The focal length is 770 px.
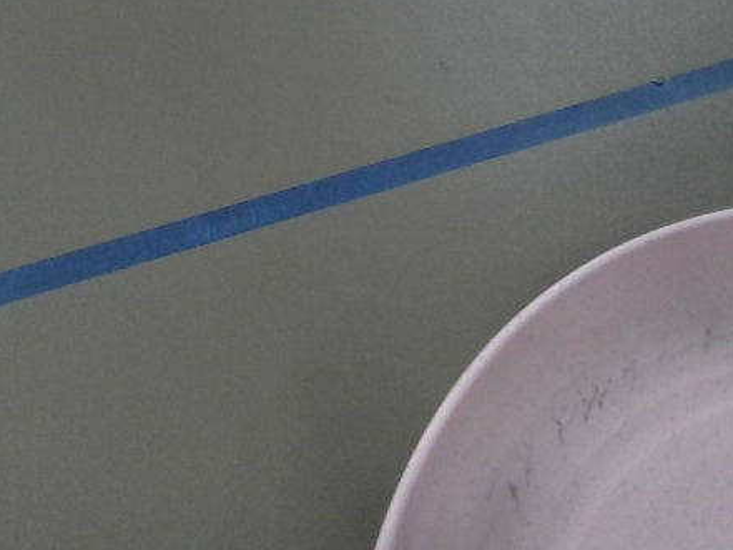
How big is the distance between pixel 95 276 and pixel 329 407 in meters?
0.074

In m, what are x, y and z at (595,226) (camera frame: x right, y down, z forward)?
(0.064, -0.014, 0.217)

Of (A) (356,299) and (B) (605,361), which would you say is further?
(A) (356,299)

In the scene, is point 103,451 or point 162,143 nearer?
point 103,451

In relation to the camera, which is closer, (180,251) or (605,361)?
(605,361)

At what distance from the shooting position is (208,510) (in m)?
0.185

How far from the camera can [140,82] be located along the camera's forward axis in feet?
0.788

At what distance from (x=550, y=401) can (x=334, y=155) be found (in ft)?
0.319

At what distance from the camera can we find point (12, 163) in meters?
0.228

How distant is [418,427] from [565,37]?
0.136 meters

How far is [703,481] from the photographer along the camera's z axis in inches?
7.05

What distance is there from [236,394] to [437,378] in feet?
0.168

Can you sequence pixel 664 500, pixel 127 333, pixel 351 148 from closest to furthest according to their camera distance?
pixel 664 500
pixel 127 333
pixel 351 148

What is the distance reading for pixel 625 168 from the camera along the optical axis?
0.737 feet

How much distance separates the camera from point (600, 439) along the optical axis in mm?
180

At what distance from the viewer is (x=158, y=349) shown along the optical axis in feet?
0.665

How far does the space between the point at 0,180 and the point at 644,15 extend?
0.207 meters

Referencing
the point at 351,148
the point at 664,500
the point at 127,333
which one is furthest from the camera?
the point at 351,148

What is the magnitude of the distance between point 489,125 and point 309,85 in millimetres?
57

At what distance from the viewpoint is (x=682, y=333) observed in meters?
0.183

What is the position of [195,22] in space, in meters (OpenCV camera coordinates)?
(-0.056, -0.083, 0.250)

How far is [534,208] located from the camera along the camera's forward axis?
21.9 centimetres

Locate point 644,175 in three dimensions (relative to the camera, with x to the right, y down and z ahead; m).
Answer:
(0.081, -0.029, 0.224)
